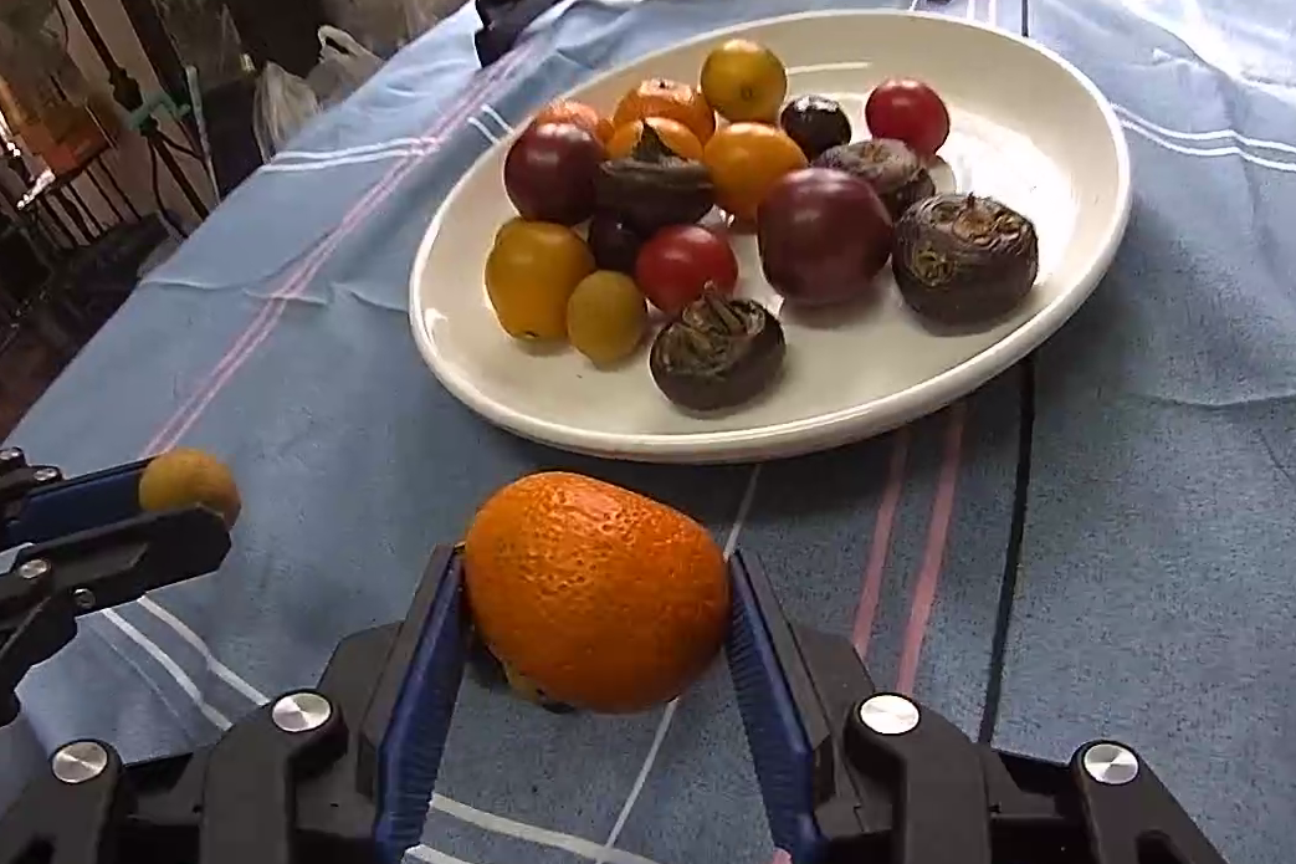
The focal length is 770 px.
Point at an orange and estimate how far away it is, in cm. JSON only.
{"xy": [594, 604], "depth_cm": 10.7}
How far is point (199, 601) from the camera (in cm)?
23.7
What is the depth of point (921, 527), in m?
0.170
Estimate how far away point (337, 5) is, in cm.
152.8
